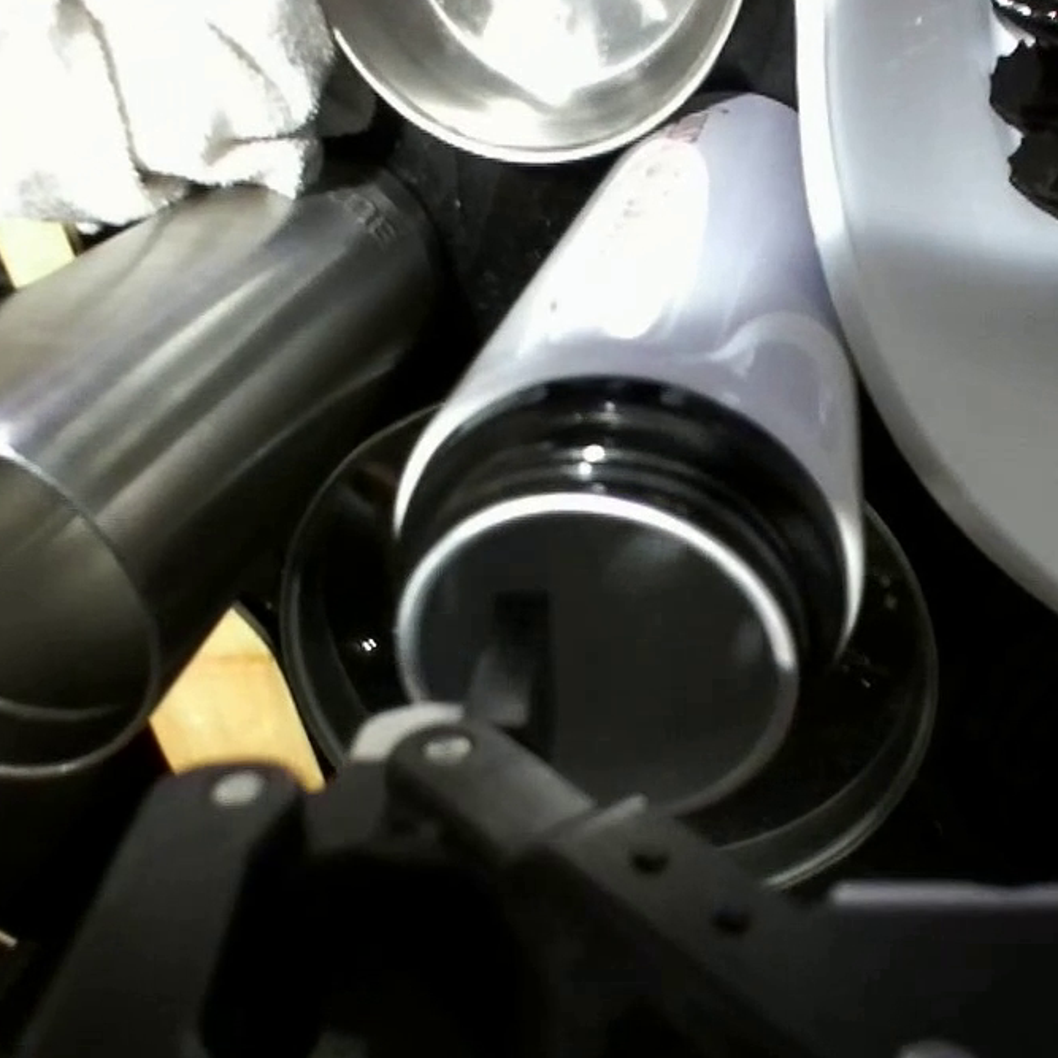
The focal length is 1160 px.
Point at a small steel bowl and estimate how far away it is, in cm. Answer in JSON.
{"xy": [533, 37], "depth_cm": 31.3}
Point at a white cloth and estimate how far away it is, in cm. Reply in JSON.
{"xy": [110, 53], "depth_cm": 27.1}
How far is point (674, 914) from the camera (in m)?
0.085
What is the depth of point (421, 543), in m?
0.153
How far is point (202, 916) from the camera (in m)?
0.091
